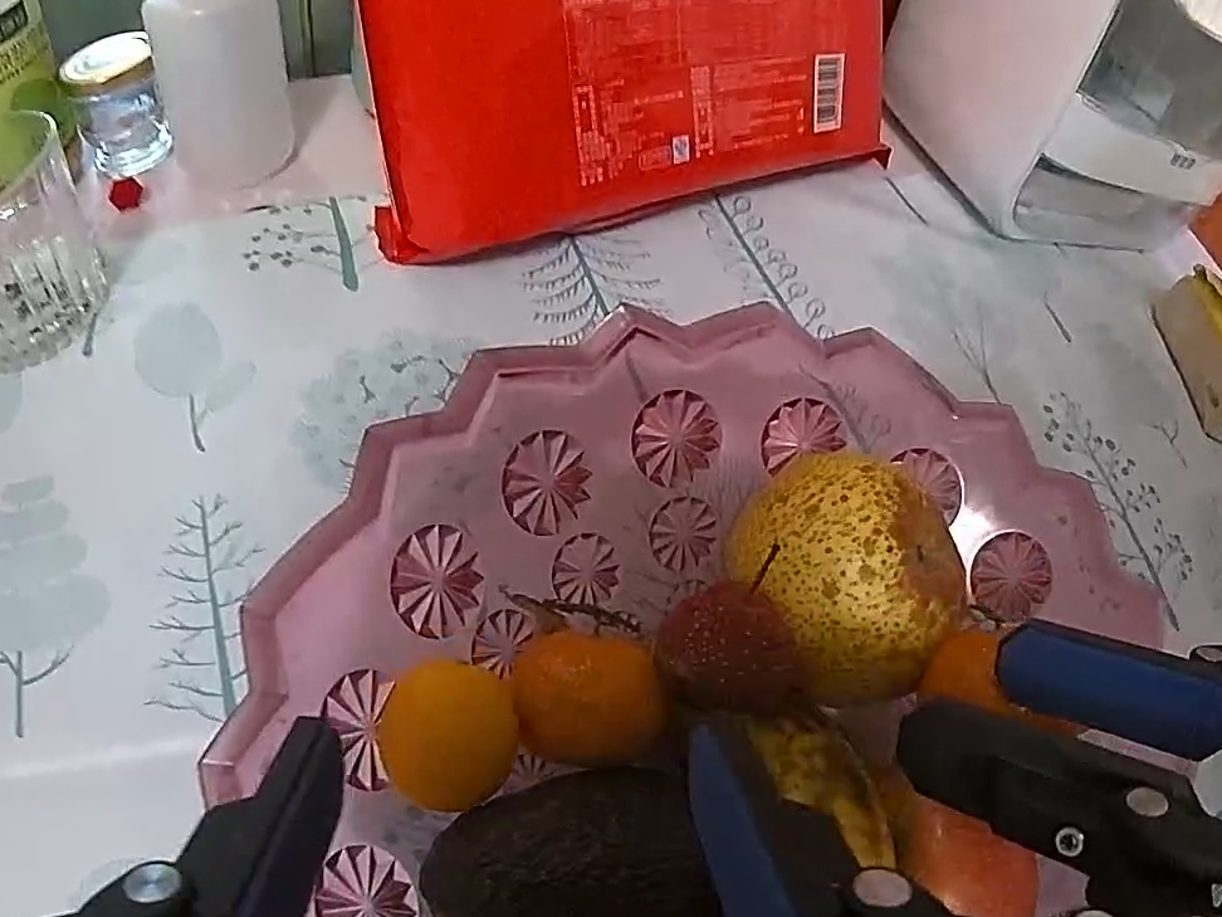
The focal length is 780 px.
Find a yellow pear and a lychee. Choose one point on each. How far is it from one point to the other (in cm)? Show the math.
Yellow pear: pixel (844, 569), depth ≈ 17.9 cm
Lychee: pixel (722, 648), depth ≈ 17.7 cm
Difference across the image ≈ 3.7 cm
Depth difference = 17.9 − 17.7 = 0.2 cm
Total distance = √(difference across the image² + depth difference²) = √(3.7² + 0.2²) = 3.7 cm
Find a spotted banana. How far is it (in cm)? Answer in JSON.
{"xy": [834, 786], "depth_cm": 16.5}
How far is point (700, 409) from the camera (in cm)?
22.7
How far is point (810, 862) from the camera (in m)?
0.081
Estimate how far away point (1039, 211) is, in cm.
35.3
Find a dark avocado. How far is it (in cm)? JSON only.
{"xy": [583, 877], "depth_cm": 15.3}
